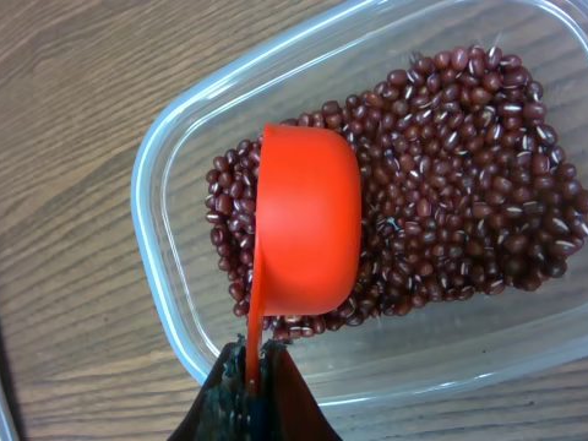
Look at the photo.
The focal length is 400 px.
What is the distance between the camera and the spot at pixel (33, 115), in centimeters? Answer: I'd say 25.1 centimeters.
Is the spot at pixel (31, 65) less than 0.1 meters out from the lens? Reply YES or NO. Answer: NO
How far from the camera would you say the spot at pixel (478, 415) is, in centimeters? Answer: About 17.9 centimeters.
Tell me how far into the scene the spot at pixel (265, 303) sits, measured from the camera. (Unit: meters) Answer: The camera is 0.108 meters from the spot at pixel (265, 303).
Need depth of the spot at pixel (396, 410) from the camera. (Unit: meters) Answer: Approximately 0.188 meters.
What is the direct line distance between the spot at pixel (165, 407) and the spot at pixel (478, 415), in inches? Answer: Close to 6.3 inches.
